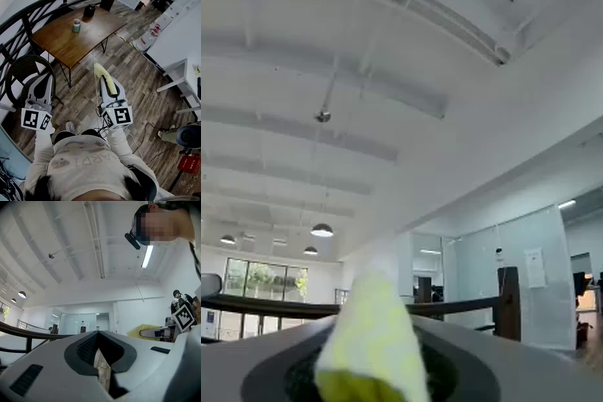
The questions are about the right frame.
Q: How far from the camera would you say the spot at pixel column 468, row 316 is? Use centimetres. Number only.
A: 409.6
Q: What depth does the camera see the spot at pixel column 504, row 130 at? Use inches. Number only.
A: 81.3
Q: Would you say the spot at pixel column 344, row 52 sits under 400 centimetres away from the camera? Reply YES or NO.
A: YES.
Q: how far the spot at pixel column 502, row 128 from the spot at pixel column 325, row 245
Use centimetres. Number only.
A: 670.2
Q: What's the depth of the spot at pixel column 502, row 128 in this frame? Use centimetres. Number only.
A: 210.0
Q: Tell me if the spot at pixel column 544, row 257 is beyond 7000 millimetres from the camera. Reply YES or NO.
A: NO.
